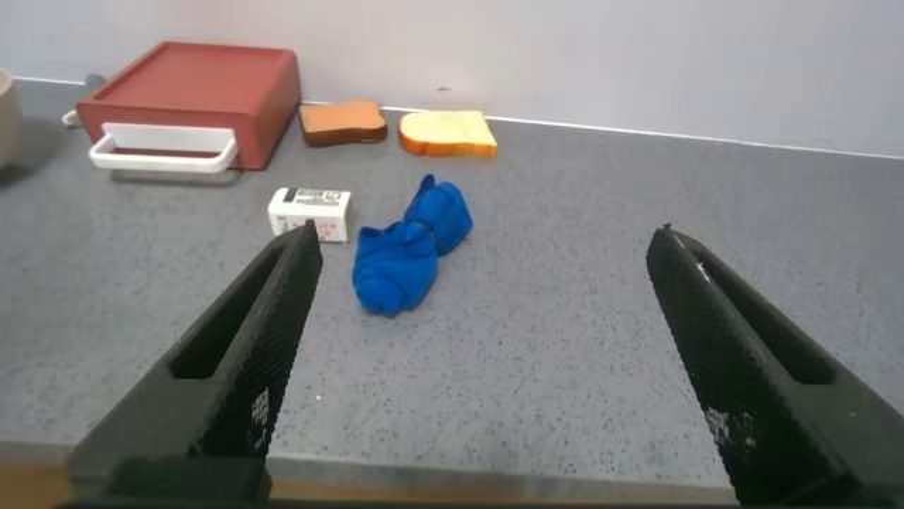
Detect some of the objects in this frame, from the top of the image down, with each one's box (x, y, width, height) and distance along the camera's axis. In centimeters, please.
1. red box: [76, 42, 225, 128]; 56.7 cm
2. toy bread slice: [299, 102, 88, 45]; 63.3 cm
3. toy bread slice: [400, 110, 97, 48]; 64.1 cm
4. blue cloth: [404, 174, 69, 82]; 45.9 cm
5. white eraser: [268, 188, 82, 54]; 46.2 cm
6. blue cloth: [353, 222, 85, 95]; 39.9 cm

